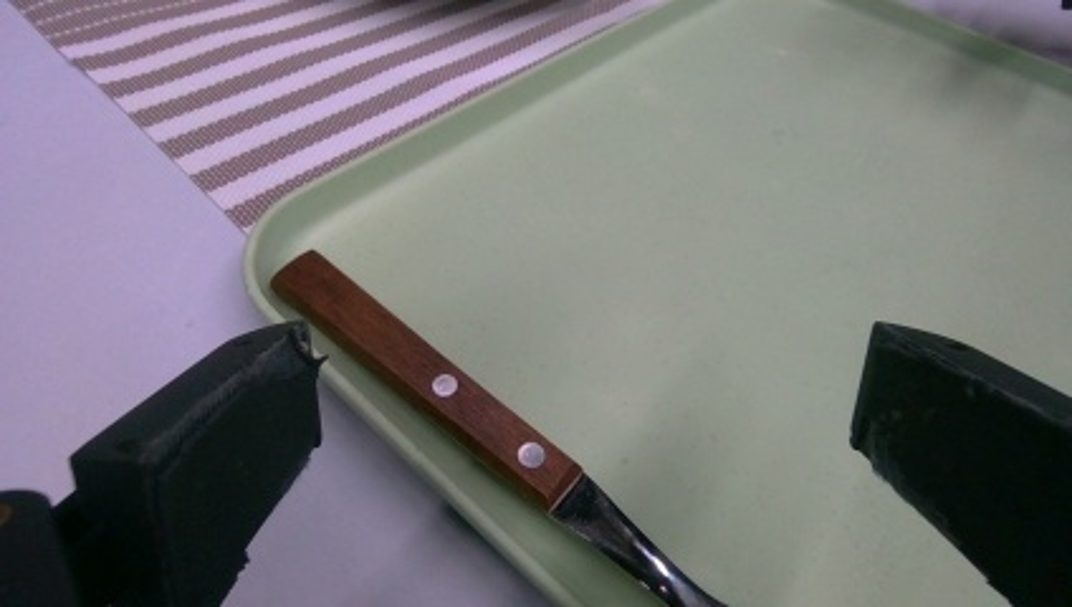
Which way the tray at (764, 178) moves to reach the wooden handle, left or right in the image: left.
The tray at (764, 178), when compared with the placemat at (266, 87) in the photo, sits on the right.
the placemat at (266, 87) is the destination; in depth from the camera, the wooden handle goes farther
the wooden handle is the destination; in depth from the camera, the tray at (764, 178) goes closer
